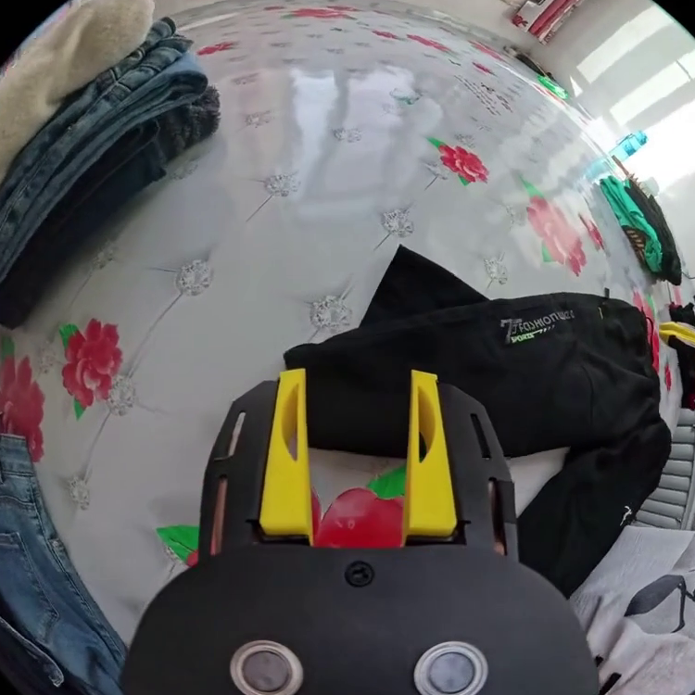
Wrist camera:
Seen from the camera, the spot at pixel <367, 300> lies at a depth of 7.6 in.
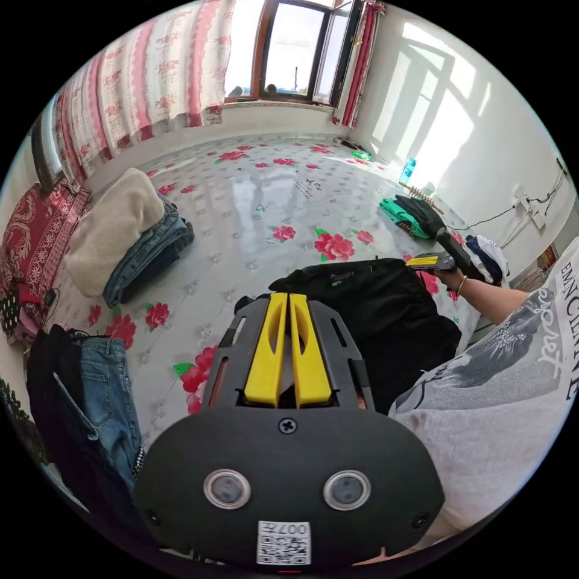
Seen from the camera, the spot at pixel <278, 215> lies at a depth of 21.3 in.
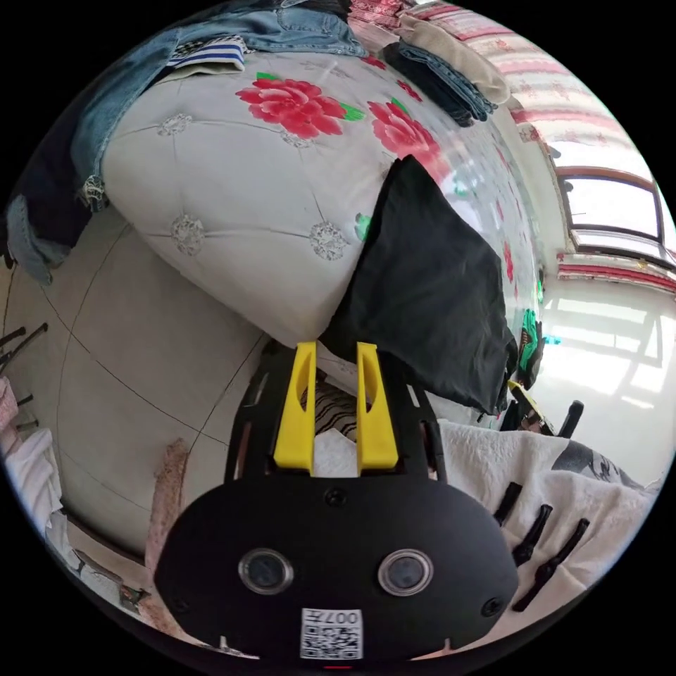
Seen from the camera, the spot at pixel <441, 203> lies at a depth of 7.7 in.
